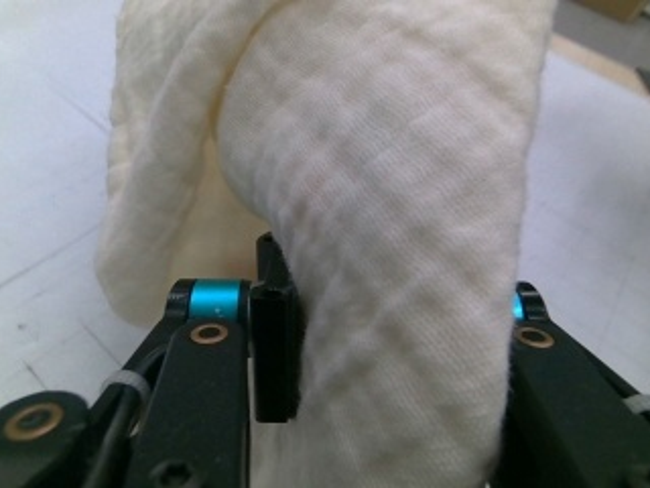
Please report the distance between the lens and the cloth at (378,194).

About 6.3 cm.

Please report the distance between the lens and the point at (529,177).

About 24.9 cm.

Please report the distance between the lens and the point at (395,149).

About 6.3 cm.

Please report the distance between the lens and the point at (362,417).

About 6.4 cm.

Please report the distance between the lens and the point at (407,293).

About 6.1 cm.

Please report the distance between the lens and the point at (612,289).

About 20.7 cm.

